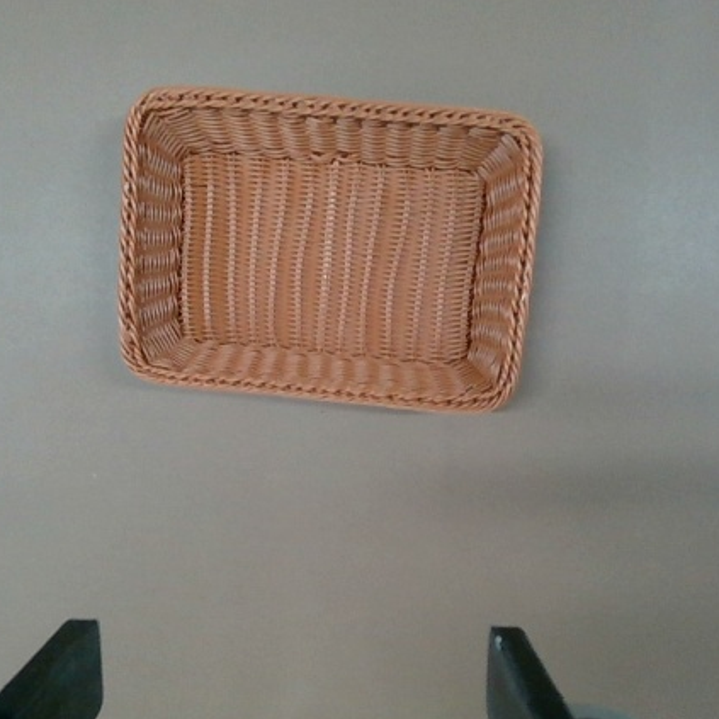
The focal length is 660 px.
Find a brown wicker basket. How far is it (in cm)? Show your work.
Location: (328, 249)
Edges: (122, 232), (530, 266)
Span in the image = √((530 − 122)² + (266 − 232)²) = 409 px
True span ≈ 34.4 cm
Distance from the camera = focal length × true span / span in the image = 660 × 34.4 / 409 = 55.5 cm
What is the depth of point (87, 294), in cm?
62.5
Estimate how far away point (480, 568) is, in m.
0.65
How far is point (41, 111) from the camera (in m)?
0.60
